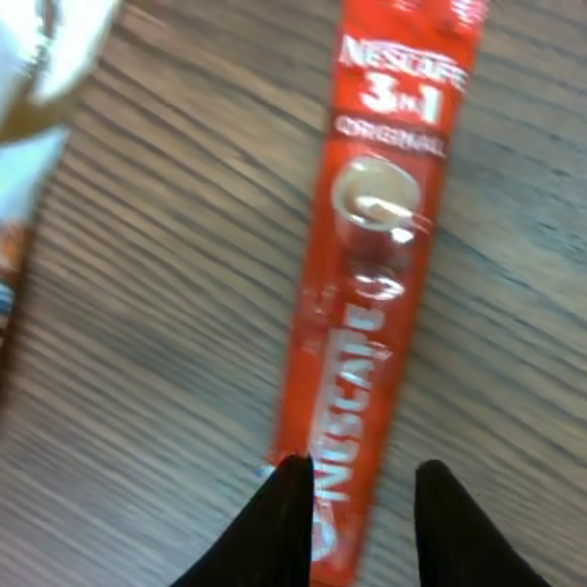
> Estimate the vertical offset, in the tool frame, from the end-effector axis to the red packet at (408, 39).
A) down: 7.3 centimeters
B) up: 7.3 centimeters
B
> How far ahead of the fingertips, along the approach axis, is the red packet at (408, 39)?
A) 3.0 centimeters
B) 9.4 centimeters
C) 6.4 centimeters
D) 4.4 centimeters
C
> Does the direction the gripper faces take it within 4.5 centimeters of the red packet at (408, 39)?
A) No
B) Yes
A
